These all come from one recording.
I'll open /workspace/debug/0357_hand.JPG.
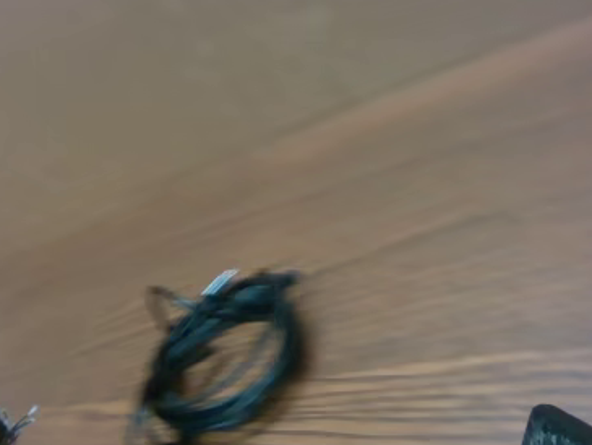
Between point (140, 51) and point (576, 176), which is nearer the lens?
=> Point (576, 176).
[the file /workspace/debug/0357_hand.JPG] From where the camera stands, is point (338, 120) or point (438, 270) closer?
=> Point (438, 270).
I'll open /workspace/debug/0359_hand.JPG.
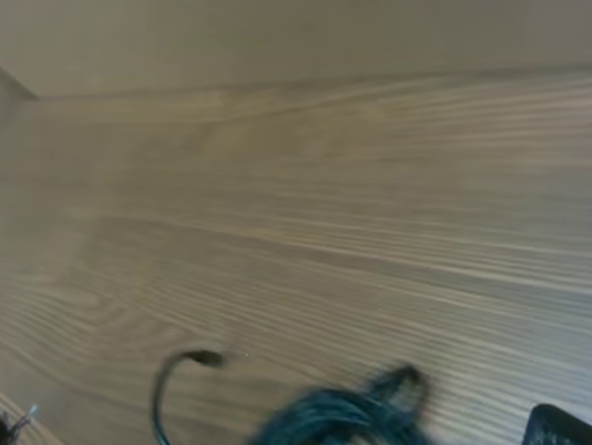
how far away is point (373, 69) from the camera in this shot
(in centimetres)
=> Around 45.4 centimetres.
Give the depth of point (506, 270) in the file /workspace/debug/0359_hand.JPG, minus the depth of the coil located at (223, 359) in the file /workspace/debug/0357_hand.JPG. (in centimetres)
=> -5.4 centimetres.
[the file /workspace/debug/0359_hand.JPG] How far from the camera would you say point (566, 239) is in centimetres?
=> Around 31.3 centimetres.
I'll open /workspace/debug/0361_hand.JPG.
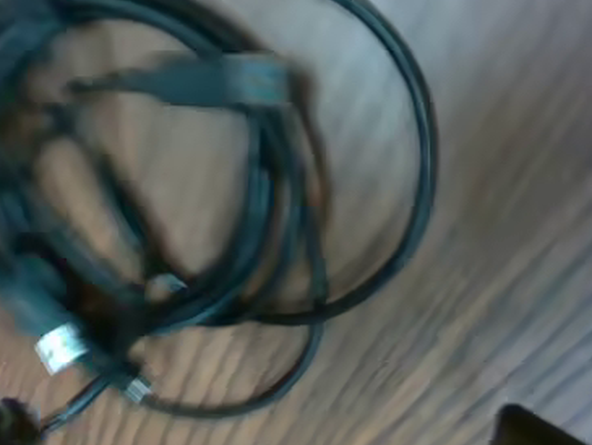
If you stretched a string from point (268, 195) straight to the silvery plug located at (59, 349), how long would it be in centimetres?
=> Around 10.0 centimetres.
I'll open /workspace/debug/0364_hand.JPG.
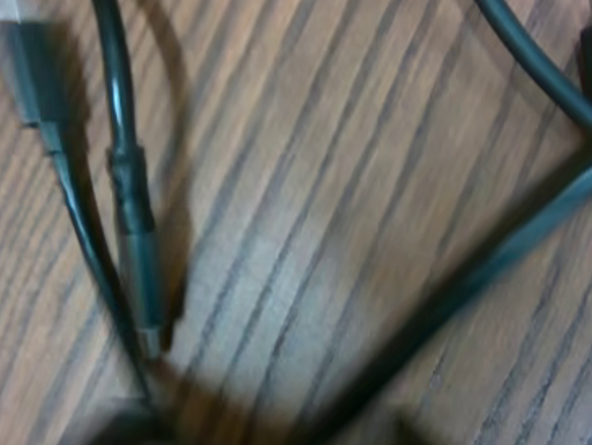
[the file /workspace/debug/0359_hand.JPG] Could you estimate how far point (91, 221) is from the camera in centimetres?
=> Around 57.3 centimetres.
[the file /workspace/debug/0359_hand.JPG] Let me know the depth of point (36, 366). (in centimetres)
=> Around 49.4 centimetres.
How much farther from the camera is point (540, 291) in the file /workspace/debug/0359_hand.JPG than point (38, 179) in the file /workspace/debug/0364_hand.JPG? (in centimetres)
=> 18.3 centimetres.
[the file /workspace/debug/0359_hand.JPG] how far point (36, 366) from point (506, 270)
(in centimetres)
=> Around 43.0 centimetres.
